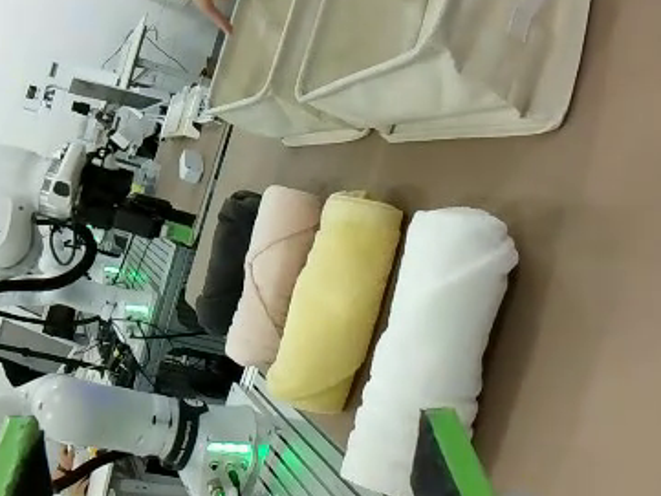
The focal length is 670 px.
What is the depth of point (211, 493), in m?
1.099
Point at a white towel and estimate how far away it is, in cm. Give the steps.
Position in the image: (460, 249)
Endpoints: (393, 494), (473, 209)
Span in the image = sqrt((473 - 393)^2 + (494 - 209)^2) = 296 px
Physical span: about 20.9 cm
Distance = focal length * physical span / span in the image = 670 * 20.9 / 296 = 47.3 cm
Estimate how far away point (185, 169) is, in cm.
216.6
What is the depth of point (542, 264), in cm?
45.0
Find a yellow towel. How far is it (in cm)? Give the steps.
Position in the image: (339, 290)
Endpoints: (303, 409), (368, 200)
Span in the image = sqrt((368 - 303)^2 + (409 - 200)^2) = 219 px
Physical span: about 20.9 cm
Distance = focal length * physical span / span in the image = 670 * 20.9 / 219 = 63.9 cm
